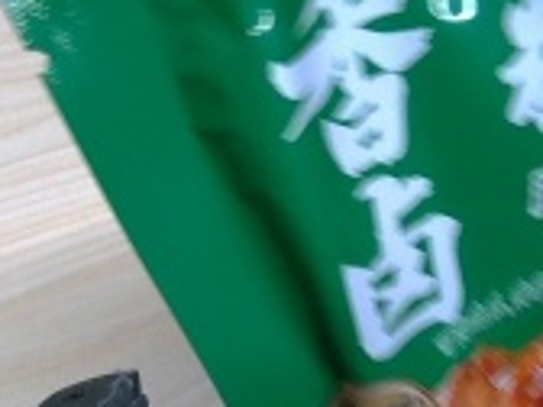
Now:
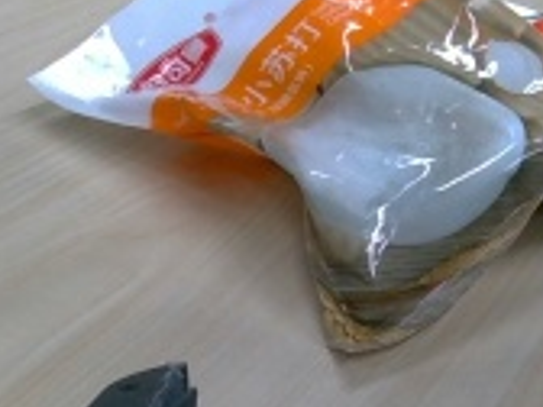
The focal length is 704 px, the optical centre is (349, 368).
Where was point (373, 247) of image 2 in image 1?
moved
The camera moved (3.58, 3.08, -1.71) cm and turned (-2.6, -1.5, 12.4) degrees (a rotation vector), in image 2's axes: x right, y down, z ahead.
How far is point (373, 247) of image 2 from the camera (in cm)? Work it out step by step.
Same point in image 1: it moved, so can't triangulate
Depth by eye ≈ 21.9 cm
